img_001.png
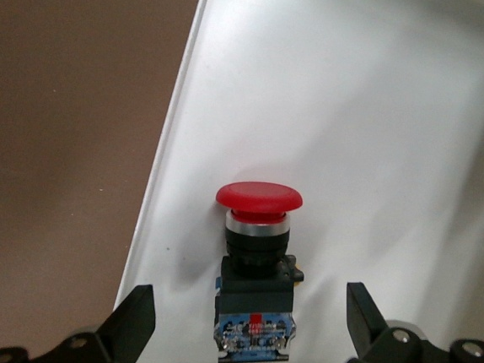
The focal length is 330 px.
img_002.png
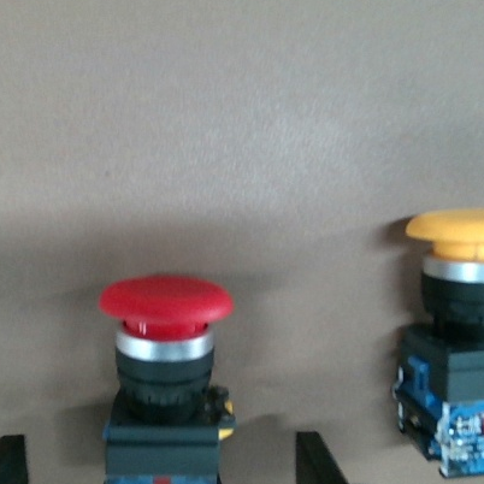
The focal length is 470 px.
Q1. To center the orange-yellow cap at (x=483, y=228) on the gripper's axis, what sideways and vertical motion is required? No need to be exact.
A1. right: 9 cm; up: 8 cm

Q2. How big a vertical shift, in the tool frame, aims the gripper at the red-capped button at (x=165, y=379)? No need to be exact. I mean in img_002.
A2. up: 3 cm

